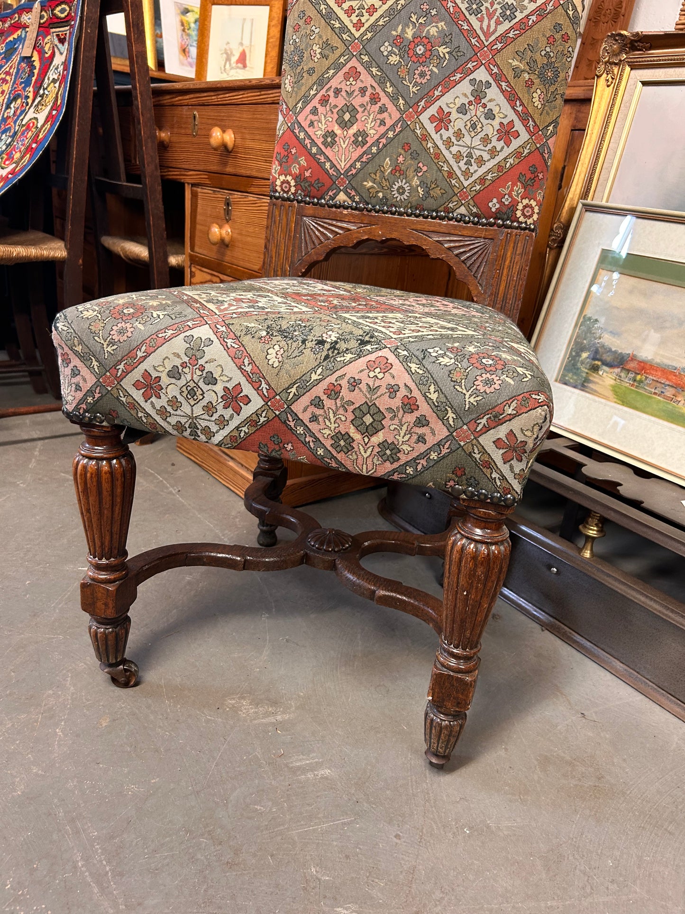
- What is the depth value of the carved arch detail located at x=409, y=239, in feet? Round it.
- Approximately 4 ft.
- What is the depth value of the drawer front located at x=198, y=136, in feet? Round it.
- Approximately 5 ft.
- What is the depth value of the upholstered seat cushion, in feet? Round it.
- Approximately 3 ft.
